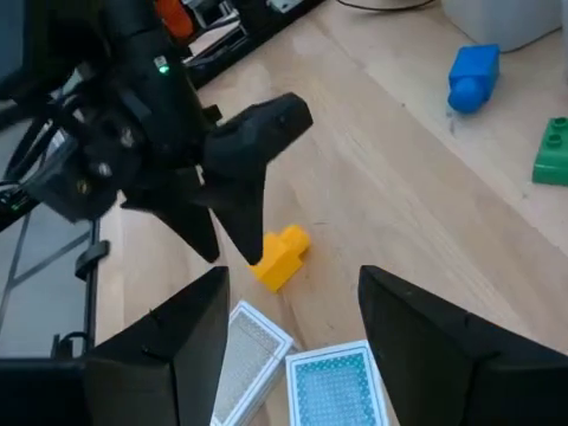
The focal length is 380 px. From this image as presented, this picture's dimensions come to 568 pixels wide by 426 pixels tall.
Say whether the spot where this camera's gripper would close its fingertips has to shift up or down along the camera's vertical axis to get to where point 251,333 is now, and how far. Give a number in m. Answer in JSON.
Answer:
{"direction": "down", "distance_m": 0.079}

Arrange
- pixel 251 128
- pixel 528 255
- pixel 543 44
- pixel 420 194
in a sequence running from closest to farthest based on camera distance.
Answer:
pixel 251 128, pixel 528 255, pixel 420 194, pixel 543 44

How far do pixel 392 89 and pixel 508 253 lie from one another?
22.2 cm

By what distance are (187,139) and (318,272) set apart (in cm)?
17.8

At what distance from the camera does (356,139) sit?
406 mm

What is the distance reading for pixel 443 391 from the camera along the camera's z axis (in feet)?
0.22

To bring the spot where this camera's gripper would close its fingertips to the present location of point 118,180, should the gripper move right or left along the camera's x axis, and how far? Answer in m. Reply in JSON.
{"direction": "left", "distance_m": 0.086}

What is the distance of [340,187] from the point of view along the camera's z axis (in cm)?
37.9

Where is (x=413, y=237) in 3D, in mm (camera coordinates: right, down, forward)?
(104, 20, 317)

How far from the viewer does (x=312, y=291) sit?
1.080 ft

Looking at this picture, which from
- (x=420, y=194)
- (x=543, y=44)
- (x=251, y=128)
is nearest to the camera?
(x=251, y=128)

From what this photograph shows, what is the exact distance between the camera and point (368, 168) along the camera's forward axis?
37.7 centimetres

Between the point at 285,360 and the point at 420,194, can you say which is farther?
the point at 420,194

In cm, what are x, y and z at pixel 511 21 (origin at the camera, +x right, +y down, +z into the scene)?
(20.1, -17.0, 35.3)

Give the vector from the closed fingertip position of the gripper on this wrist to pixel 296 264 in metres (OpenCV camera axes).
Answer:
(0.008, 0.027, 0.233)

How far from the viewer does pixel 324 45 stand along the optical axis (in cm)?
53.1

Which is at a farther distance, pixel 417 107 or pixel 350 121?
pixel 350 121

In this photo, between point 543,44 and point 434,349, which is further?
point 543,44

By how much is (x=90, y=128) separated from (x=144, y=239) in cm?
31.8

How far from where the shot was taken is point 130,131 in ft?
0.64

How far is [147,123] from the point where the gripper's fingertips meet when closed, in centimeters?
13.7

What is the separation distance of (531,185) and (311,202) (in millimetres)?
181

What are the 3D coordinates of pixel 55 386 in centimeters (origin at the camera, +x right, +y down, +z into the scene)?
(-2.1, 1.6, 3.3)

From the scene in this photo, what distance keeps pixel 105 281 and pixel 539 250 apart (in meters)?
0.45

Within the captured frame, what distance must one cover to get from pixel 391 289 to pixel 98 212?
152 millimetres

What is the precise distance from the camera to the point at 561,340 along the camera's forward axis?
0.782 ft

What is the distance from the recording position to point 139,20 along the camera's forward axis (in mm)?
194
